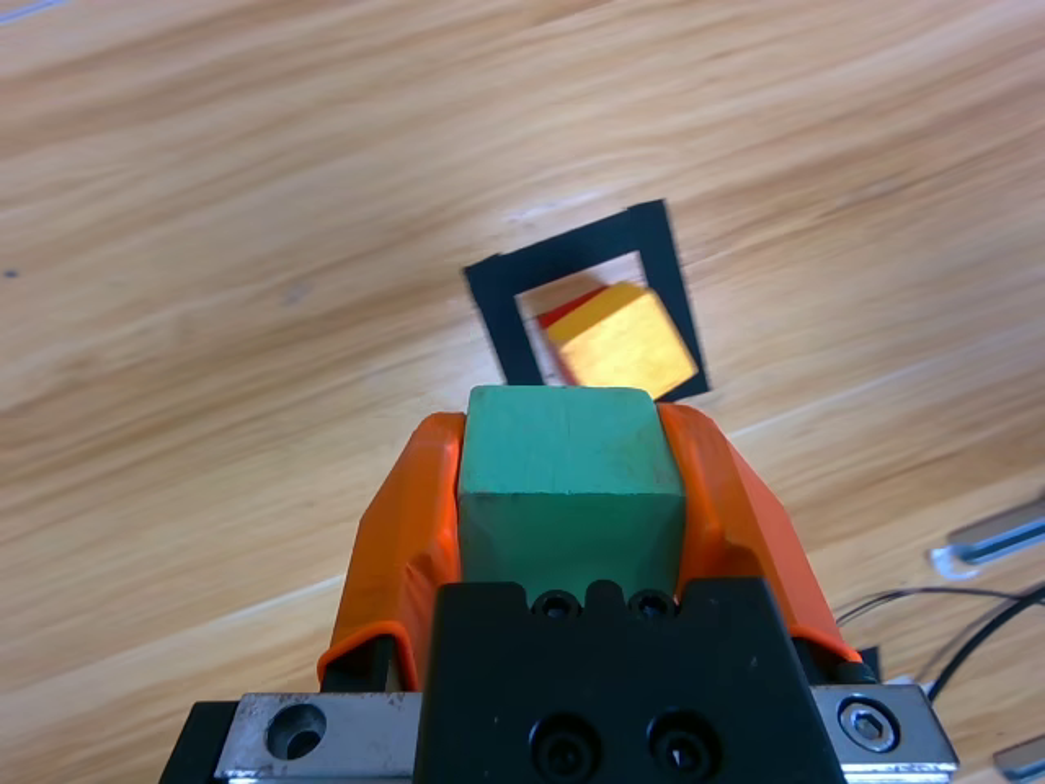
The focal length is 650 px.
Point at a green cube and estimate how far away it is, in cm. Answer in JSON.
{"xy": [567, 481], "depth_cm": 11.4}
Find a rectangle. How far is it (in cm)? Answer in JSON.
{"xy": [498, 302], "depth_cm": 31.1}
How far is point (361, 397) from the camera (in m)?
0.316
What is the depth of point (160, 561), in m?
0.327
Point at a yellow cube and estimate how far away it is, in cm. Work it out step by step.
Location: (621, 343)
Endpoints: (567, 374), (670, 318)
Size in pixels = √((670 - 567)² + (374 - 318)²) = 117 px
Real size ≈ 4.4 cm
Distance = focal length × real size / size in pixels = 650 × 4.4 / 117 = 24.4 cm
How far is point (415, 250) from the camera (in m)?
0.299
